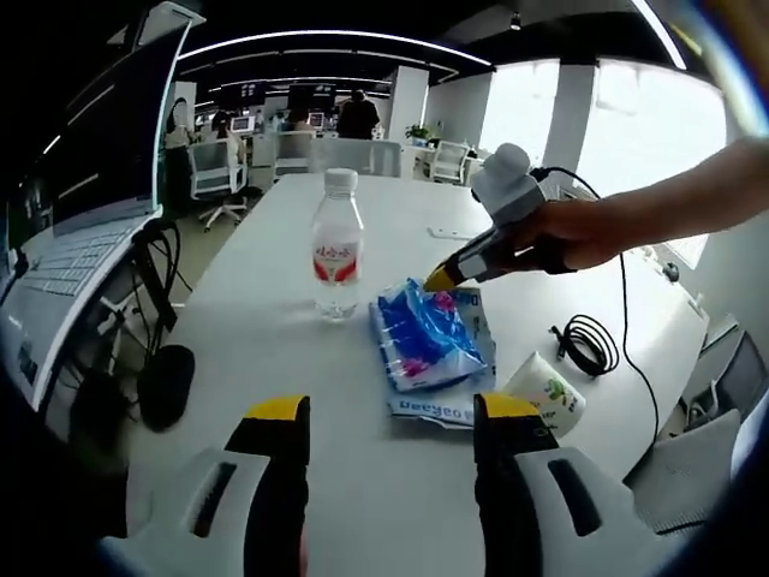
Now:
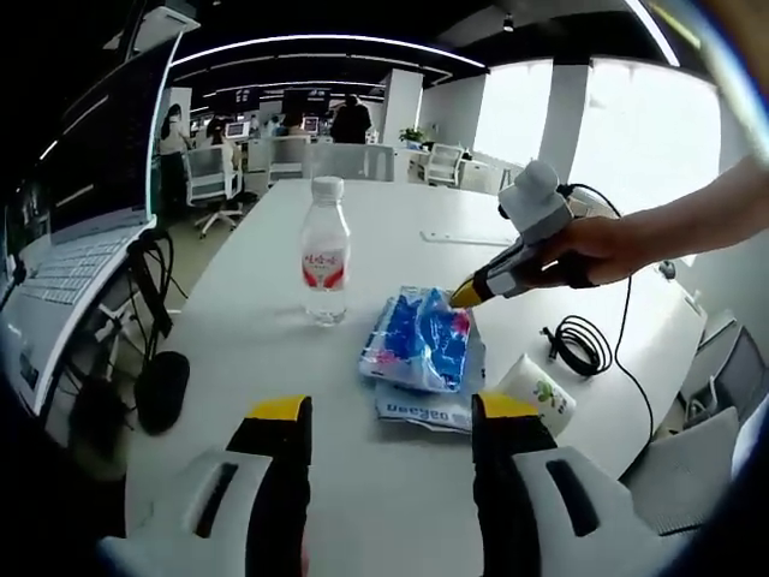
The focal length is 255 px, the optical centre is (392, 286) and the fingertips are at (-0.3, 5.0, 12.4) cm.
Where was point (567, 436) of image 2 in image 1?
[574, 435]
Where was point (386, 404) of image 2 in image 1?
[398, 401]
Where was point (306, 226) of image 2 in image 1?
[318, 219]
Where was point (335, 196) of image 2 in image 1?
[350, 188]
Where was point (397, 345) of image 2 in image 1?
[407, 341]
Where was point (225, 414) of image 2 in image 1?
[231, 411]
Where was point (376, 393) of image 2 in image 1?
[388, 390]
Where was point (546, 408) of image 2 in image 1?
[557, 406]
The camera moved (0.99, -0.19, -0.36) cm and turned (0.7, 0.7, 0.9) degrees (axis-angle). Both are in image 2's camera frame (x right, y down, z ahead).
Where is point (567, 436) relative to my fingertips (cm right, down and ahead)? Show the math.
Match in image 1: (574, 435)
Lens distortion: too large to triangulate
Depth by eye ~ 19.9 cm
Right of the camera ~ 19.9 cm
Down from the camera ~ 17.0 cm
From the fingertips = (right, down, depth) - fingertips = (19.9, 17.0, 19.9) - (-0.3, 5.0, 12.4) = (20.2, 12.0, 7.5) cm
If I closed now, would that point be between the fingertips? no
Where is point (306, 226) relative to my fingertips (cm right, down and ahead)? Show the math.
Match in image 1: (318, 219)
Lens distortion: small
Corrected for the turn = (318, 219) rotated by (-0.7, -0.7, -0.9) degrees = (314, 223)
Parallax in x = 314 - 306 = 8 px, too small to triangulate
Depth by eye ~ 23.7 cm
Right of the camera ~ -8.4 cm
Down from the camera ~ -6.0 cm
From the fingertips = (right, down, depth) - fingertips = (-8.4, -6.0, 23.7) - (-0.3, 5.0, 12.4) = (-8.1, -11.0, 11.3) cm
If I closed now, would that point be between the fingertips? no
